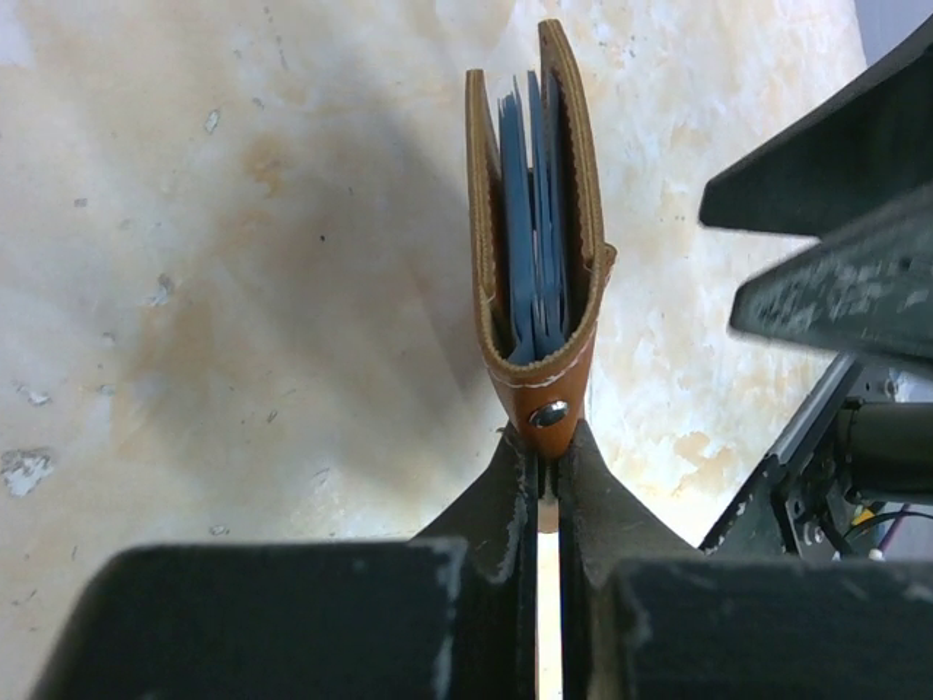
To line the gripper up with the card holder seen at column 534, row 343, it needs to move 3 mm left.
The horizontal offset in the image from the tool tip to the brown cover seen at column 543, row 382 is 1 mm left.
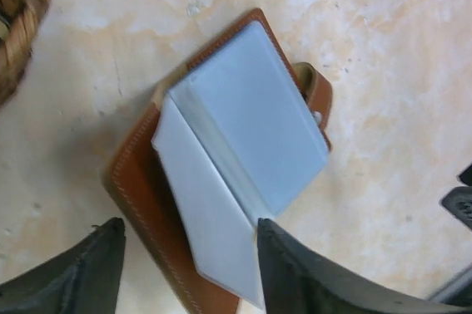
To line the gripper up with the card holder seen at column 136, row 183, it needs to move 19 mm left.
